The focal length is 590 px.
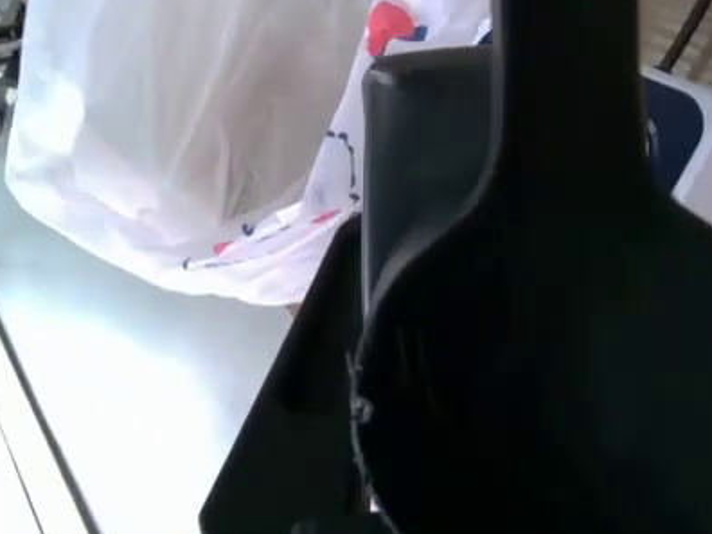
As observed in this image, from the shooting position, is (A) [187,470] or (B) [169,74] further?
(A) [187,470]

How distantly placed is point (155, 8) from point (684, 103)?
0.287 m

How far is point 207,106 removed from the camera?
0.387 m

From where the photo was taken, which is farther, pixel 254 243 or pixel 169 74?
pixel 169 74

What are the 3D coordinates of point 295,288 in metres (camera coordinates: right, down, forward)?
(-0.031, 0.012, 0.323)

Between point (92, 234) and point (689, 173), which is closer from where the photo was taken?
point (689, 173)

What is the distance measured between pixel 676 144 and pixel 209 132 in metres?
0.299

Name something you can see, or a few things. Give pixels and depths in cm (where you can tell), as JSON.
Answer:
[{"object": "dark box", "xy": [427, 148]}, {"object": "bag", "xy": [187, 103], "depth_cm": 38.0}]

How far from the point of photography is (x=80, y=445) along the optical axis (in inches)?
71.74

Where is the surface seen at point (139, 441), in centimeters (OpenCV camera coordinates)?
(-57.4, 46.7, 164.5)

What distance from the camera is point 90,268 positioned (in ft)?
6.445

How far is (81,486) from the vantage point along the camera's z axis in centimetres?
178.0

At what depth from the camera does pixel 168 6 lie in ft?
1.123

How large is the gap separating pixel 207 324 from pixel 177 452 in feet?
1.079

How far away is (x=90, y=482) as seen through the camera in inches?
69.23

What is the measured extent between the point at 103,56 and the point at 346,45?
13.2cm

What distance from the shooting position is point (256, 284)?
0.332 meters

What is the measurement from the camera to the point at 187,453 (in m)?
1.516
